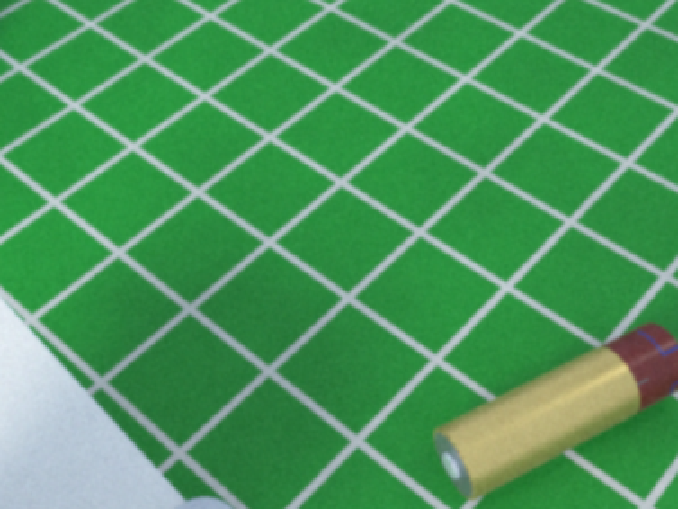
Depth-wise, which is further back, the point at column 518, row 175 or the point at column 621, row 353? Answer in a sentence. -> The point at column 518, row 175 is farther.
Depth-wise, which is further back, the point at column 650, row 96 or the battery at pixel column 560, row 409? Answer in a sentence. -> The point at column 650, row 96 is farther.
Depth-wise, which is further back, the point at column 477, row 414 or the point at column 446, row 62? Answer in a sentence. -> The point at column 446, row 62 is farther.
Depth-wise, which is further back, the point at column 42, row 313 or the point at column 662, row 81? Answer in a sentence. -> The point at column 662, row 81 is farther.
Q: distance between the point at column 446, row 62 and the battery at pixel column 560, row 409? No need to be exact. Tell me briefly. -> Around 169mm, point to point.
